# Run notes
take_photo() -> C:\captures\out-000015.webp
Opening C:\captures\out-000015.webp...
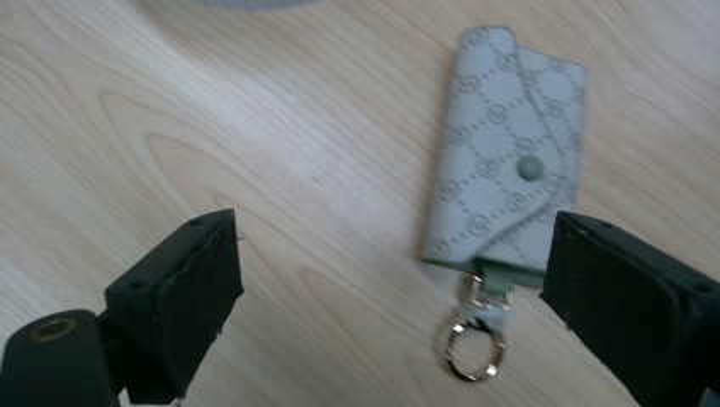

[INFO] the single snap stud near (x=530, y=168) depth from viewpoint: 5.8 in
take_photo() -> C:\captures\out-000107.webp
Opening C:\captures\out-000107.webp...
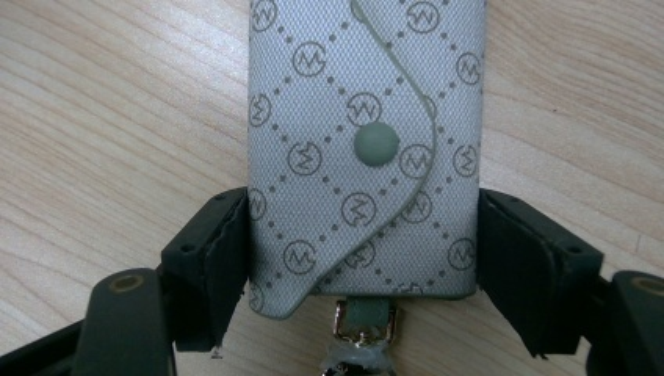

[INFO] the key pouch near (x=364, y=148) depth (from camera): 3.2 in
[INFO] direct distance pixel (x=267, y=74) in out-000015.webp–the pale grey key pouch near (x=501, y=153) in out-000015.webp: 4.3 in
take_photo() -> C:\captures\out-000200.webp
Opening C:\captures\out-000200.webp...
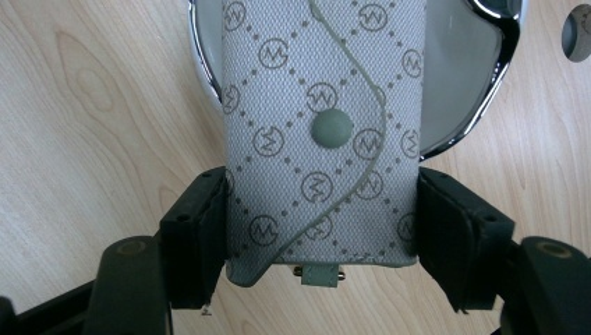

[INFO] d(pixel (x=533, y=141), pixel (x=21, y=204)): 15.6 in
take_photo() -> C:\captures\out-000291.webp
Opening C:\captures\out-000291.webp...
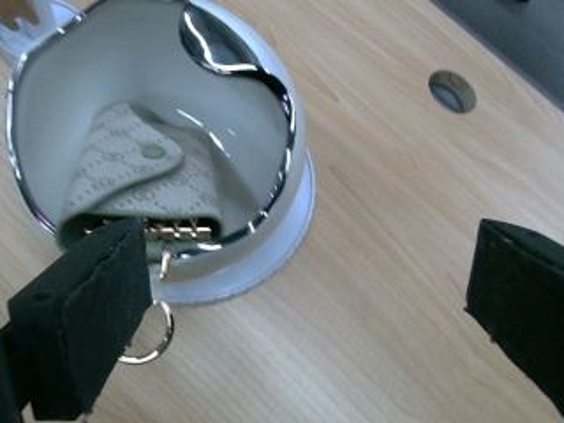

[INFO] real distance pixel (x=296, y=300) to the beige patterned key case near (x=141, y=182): 5.1 in
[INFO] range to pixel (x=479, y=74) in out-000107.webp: 3.4 in
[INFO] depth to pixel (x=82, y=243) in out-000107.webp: 4.4 in
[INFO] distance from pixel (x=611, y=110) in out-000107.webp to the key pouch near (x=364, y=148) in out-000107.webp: 3.3 in
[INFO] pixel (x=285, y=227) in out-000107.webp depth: 3.3 in
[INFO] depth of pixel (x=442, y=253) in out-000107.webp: 3.5 in
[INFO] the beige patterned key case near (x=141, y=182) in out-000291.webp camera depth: 6.2 in
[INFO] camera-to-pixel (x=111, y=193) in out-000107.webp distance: 4.3 in
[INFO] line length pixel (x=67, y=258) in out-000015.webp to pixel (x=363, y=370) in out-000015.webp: 5.0 in
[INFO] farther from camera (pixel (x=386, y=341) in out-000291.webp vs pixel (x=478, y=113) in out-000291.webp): pixel (x=478, y=113) in out-000291.webp
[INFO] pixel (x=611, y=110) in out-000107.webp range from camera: 4.1 in
